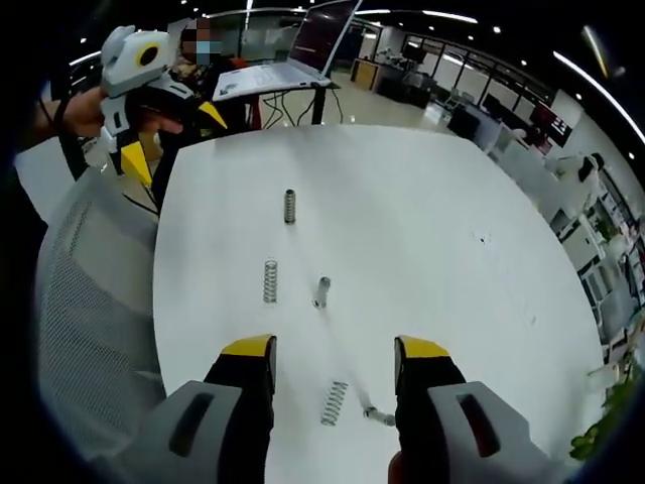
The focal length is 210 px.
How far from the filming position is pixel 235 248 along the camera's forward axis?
0.902 ft

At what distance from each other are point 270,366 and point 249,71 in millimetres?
729

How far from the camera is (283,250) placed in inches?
11.24

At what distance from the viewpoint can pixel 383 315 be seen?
25.1cm

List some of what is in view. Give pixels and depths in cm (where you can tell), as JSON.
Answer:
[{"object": "mesh chair", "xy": [91, 301]}, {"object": "bare metal pin", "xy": [321, 292], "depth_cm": 21.5}]

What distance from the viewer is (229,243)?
278 mm

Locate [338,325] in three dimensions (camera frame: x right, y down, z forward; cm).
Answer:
(0.9, 9.2, 23.7)

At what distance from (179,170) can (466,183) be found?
0.727 meters

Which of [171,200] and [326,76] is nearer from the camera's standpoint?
[171,200]

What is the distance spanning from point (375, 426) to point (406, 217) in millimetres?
327

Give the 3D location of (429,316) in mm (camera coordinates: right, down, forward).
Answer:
(135, 95, 257)

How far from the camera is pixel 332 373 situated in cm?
20.3

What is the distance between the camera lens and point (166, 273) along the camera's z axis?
0.233m

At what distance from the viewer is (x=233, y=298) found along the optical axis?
23.4 centimetres

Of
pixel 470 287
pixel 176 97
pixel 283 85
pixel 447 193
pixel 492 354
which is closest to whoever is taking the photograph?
pixel 176 97

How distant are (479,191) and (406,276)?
1.417ft

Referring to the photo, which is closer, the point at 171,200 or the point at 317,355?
the point at 317,355

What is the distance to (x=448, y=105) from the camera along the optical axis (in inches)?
142.63
